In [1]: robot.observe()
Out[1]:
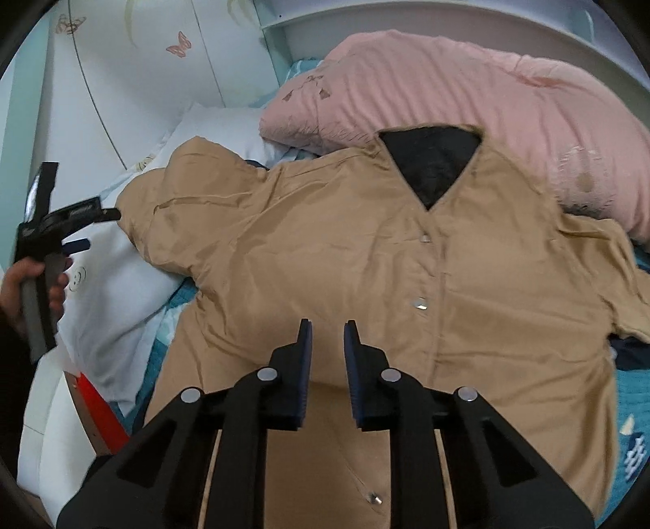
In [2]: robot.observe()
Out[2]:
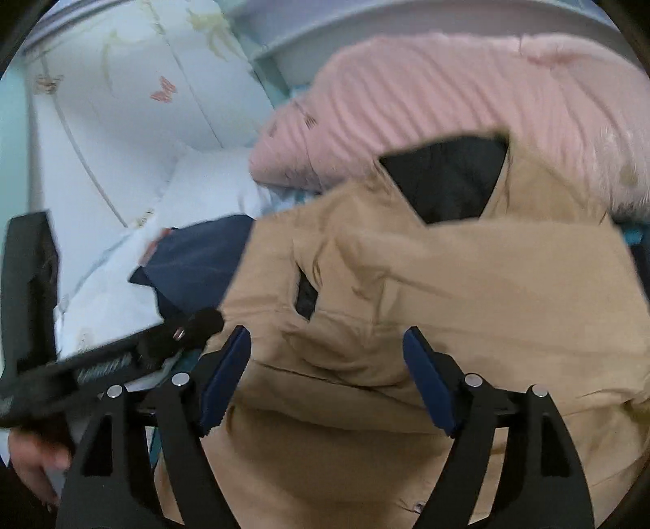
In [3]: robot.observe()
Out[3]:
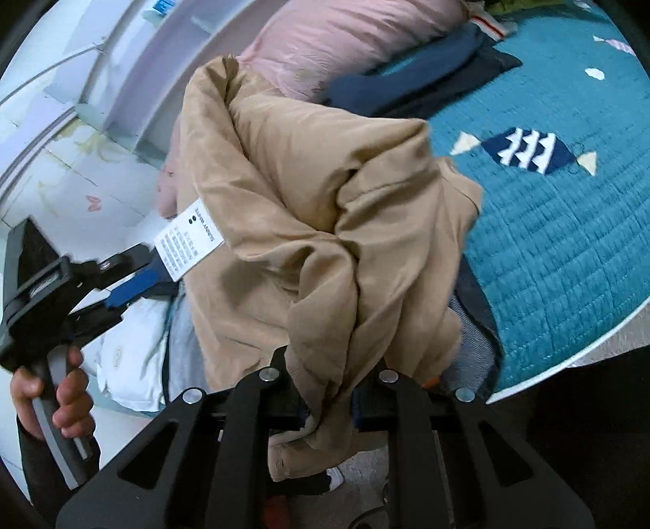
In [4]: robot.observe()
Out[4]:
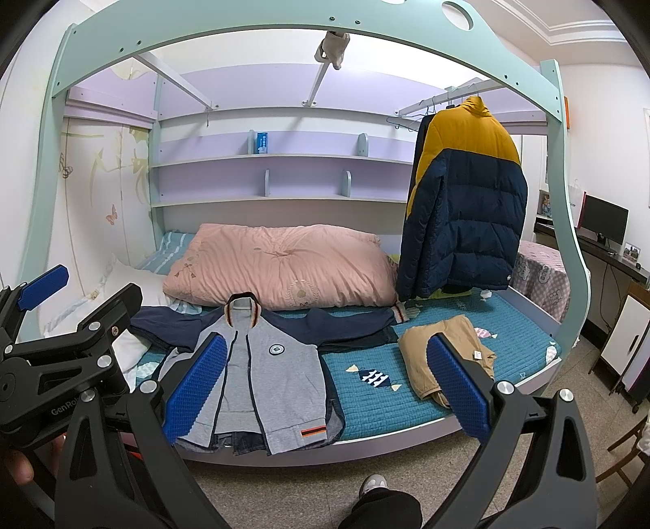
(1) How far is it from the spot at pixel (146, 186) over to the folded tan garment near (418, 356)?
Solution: They're about 158.4 centimeters apart.
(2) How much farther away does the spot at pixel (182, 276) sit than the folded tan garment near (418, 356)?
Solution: Around 24.2 centimeters, I think.
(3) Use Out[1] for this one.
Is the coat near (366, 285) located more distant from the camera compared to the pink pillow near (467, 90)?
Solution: No
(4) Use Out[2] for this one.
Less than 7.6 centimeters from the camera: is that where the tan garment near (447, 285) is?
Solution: No
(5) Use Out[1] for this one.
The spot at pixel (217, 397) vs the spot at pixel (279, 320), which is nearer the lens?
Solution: The spot at pixel (217, 397), I think.
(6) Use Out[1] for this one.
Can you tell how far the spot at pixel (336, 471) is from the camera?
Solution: Roughly 14.6 centimeters from the viewpoint.
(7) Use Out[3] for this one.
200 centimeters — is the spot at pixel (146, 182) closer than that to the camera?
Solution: Yes
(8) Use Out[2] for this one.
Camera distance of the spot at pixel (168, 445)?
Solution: Approximately 4.2 centimeters.
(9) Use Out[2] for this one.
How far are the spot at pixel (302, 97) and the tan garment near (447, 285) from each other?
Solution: Somewhere around 38.9 centimeters.
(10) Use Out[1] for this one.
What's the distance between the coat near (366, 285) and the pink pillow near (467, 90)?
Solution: 34.1 centimeters
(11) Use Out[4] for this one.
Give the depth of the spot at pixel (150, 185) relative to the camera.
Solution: About 118.3 centimeters from the camera.
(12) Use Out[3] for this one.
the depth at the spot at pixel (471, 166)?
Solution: I'd estimate 19.7 centimeters.
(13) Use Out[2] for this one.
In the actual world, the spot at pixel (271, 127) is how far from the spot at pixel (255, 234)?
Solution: 21.1 centimeters
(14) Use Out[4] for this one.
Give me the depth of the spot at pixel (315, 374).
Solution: Around 64.9 centimeters.
